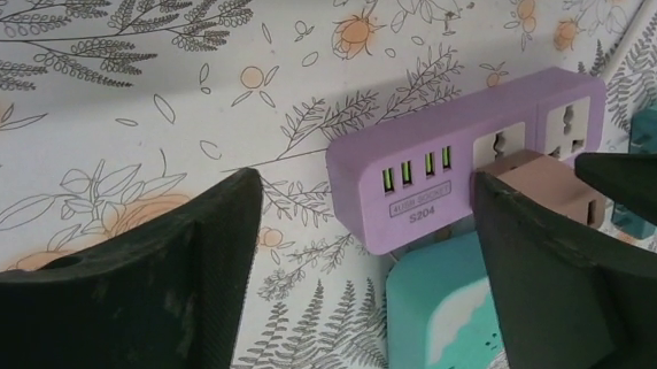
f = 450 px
Pulling a string tight with the teal triangular socket @ <441, 335> as the anchor and the brown plug @ <541, 186> as the far end, which way does it stretch in the image, left or right?
right
Scanning the photo from top to bottom, do you reach the purple socket strip @ <447, 162> after the teal triangular socket @ <441, 335>?
no
To make the teal triangular socket @ <441, 335>'s bounding box enclose the brown plug @ <541, 186> as well, do you extend it on the right or left side?
right
To get the purple socket strip @ <447, 162> out of the picture by the shortest sideways route, do I slide it left or right?
right
If the image were displayed upside down on a monitor, which of the brown plug @ <541, 186> or the teal triangular socket @ <441, 335> would a viewer see further up the screen?
the teal triangular socket
